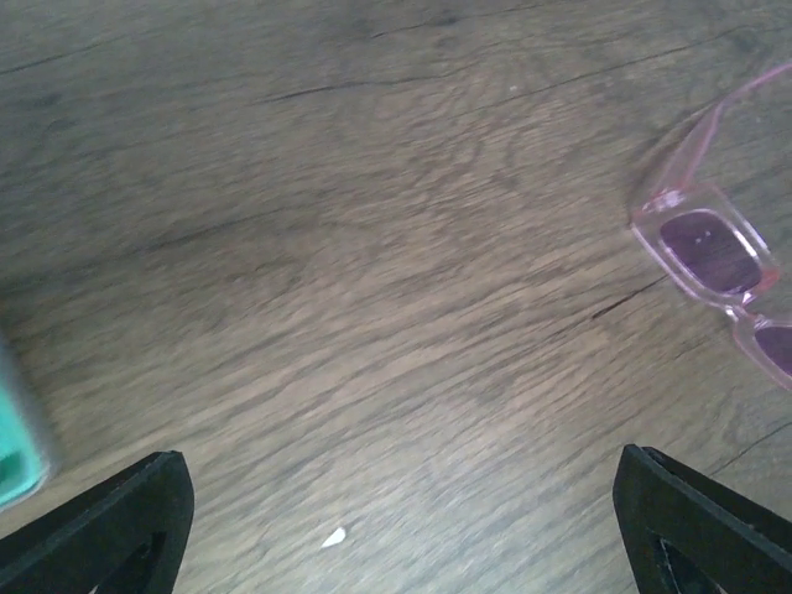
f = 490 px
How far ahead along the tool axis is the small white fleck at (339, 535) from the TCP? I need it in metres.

Around 0.063 metres.

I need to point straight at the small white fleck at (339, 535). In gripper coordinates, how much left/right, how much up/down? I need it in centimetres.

Left by 2.5 centimetres; down by 9.4 centimetres.

